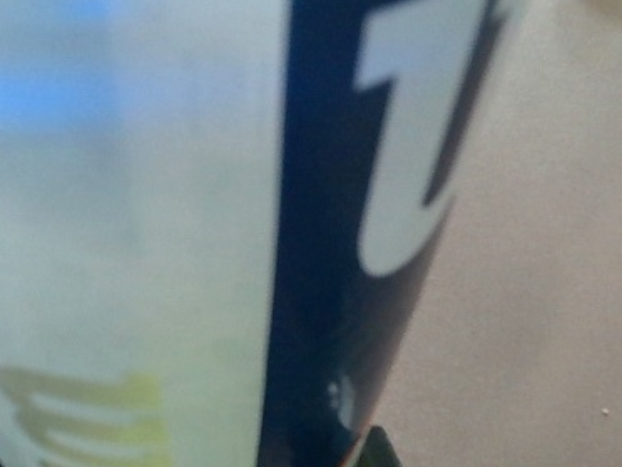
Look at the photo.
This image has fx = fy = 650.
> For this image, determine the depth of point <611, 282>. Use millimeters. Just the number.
276
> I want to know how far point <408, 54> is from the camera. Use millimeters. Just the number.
63
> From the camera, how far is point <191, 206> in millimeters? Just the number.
62
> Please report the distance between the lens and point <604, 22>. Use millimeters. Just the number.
410
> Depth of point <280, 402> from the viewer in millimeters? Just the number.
87
